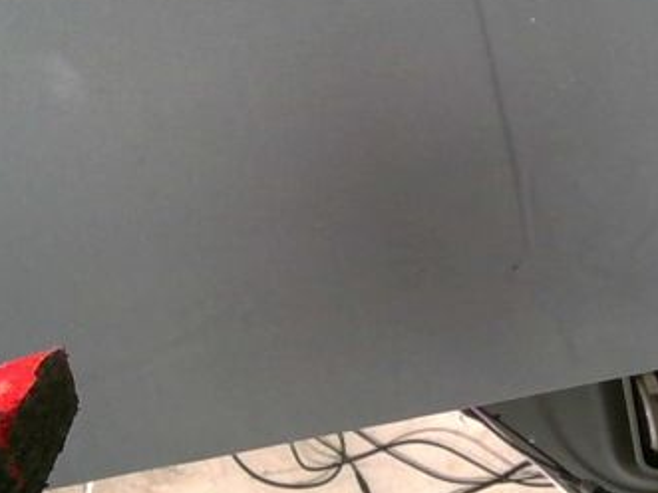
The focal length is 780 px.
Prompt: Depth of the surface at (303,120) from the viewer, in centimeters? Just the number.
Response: 32.4

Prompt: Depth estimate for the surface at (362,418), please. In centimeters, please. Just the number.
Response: 37.7

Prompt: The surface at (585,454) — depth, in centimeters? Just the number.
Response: 98.0

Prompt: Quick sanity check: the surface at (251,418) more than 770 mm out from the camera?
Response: nope

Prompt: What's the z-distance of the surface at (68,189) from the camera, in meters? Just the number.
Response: 0.343

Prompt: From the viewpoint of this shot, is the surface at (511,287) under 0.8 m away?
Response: yep

